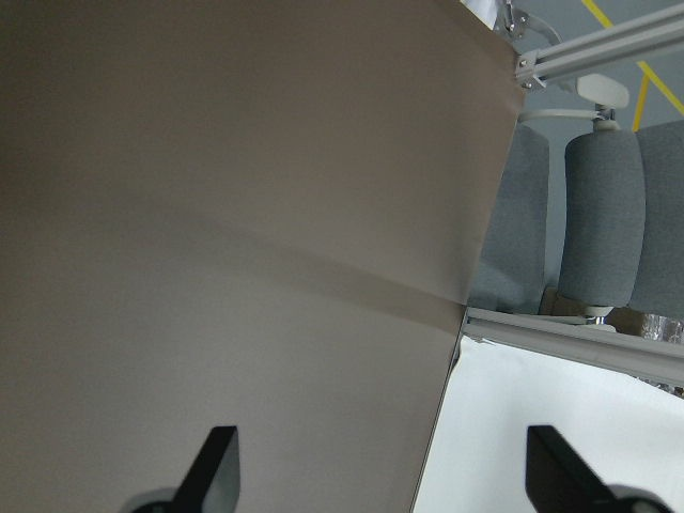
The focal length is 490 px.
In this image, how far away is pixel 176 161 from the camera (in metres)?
0.369

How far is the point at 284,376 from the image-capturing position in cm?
42.3

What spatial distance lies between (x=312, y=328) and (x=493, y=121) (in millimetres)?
315

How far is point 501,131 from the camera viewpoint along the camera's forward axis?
0.565m

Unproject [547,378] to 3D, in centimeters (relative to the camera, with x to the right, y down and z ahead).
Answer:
(27.0, 16.4, 65.2)

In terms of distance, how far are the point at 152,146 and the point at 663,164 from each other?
3.402 ft

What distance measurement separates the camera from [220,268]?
0.390 meters

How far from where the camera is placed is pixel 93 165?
0.339 meters

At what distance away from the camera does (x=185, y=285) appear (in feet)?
1.231

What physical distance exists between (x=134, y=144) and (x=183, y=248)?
0.082m

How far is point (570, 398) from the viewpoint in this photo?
2.227 ft

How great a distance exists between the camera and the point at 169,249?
0.368 metres

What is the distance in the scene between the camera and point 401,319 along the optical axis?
49.0 centimetres

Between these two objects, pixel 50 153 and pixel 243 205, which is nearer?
pixel 50 153

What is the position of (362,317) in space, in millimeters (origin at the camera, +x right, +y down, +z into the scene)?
(18, 59, 465)

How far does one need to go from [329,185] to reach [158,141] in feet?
0.486

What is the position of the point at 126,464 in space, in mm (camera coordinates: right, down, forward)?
(-157, 152, 357)

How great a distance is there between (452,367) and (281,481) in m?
0.214

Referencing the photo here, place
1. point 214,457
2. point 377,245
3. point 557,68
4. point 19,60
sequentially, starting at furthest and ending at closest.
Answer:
point 557,68 > point 377,245 > point 19,60 > point 214,457

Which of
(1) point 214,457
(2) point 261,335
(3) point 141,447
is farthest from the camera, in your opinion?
(2) point 261,335

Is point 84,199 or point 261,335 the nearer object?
point 84,199

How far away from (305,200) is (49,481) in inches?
10.89

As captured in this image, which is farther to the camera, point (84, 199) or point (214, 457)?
point (84, 199)
